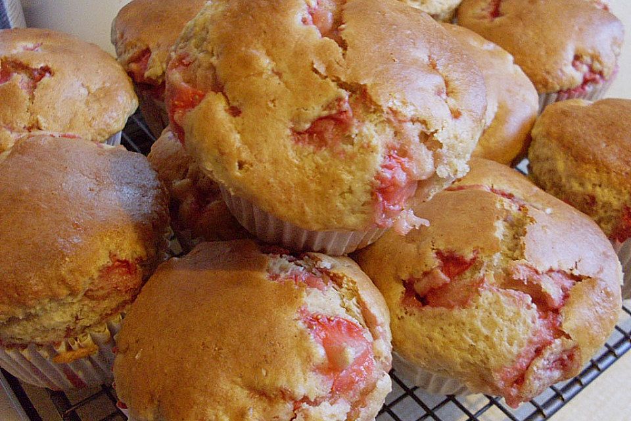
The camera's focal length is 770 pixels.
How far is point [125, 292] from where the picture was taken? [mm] Around 235 mm.
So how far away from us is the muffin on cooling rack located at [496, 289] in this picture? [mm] Around 237 mm.
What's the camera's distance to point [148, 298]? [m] Around 0.228 m.
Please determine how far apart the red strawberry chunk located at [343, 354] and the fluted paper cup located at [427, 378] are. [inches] Around 2.2 in.
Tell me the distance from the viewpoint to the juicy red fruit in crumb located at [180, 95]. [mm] Around 214 mm.
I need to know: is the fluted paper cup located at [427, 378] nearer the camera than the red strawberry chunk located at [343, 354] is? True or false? False.
